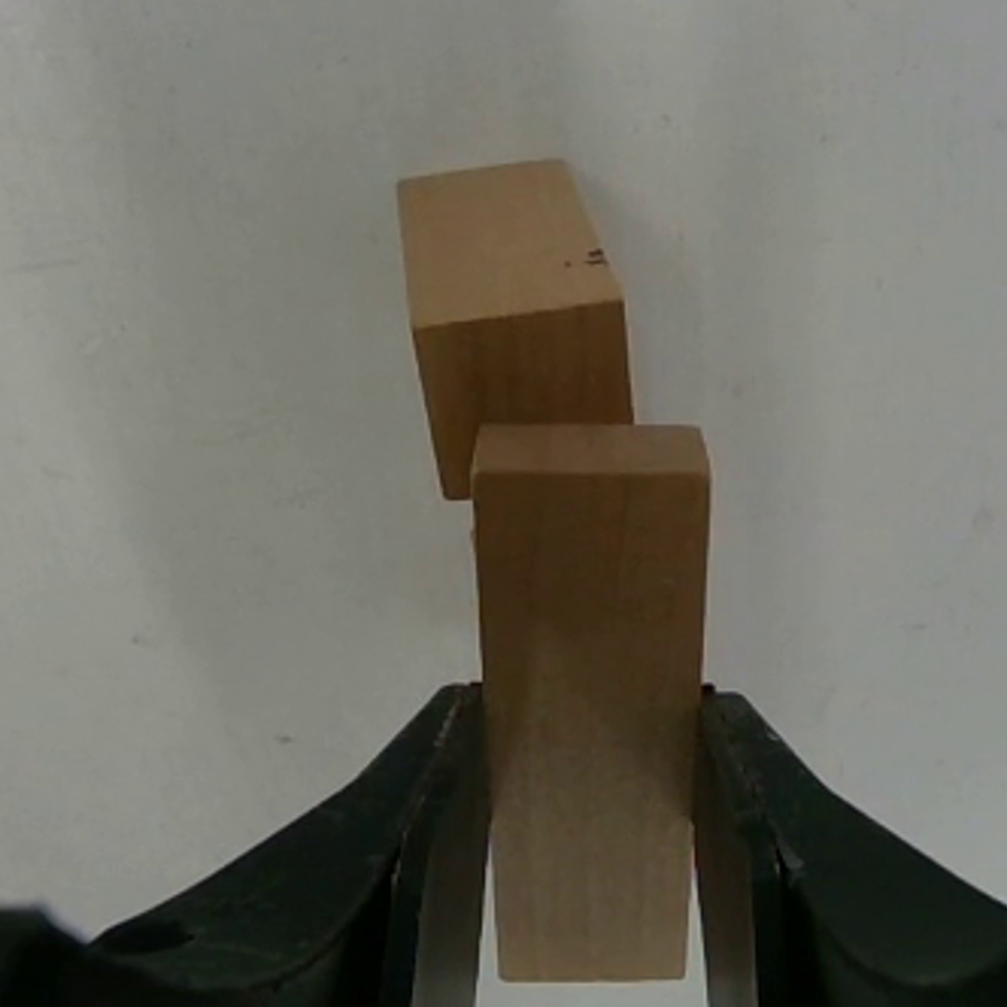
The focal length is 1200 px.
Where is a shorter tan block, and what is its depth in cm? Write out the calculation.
Location: (511, 280)
Edge pixels: (417, 342), (623, 305)
Apparent size = √((623 - 417)² + (342 - 305)²) = 209 px
True size ≈ 2.4 cm
Distance from the camera = focal length × true size / apparent size = 1200 × 2.4 / 209 = 13.8 cm
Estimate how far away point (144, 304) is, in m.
0.177
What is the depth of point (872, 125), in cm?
17.8
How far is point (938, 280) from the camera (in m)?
0.196
